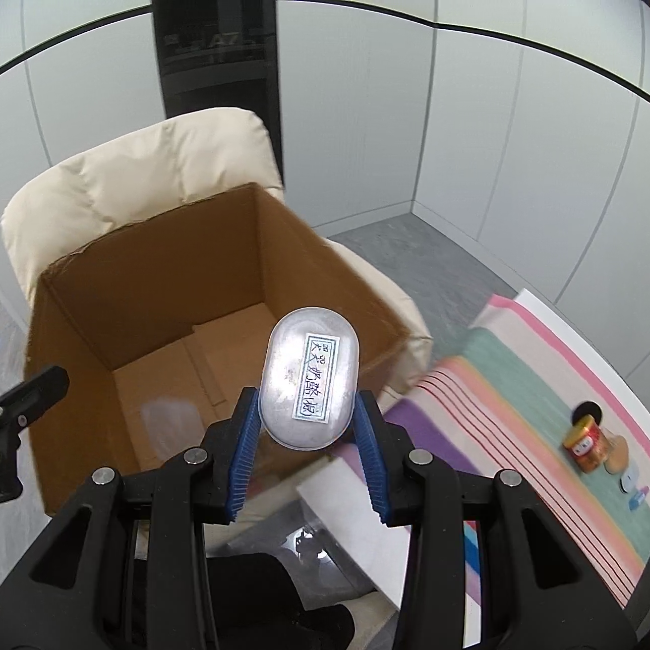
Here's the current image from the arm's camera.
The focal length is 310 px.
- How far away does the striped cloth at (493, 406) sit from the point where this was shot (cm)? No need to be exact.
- 34 cm
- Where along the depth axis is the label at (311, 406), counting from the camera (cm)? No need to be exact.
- 11 cm
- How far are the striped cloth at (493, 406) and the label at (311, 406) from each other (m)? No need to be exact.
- 0.35 m
